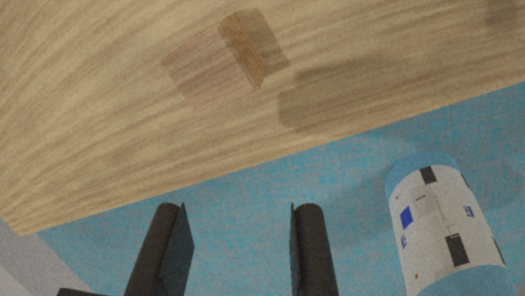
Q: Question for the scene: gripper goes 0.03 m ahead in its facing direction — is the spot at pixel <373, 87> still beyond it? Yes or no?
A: yes
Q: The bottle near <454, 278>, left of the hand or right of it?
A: right
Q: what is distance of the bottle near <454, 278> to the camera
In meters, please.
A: 0.098
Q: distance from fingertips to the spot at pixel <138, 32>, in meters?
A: 0.114
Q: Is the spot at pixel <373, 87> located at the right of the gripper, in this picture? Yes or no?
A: yes
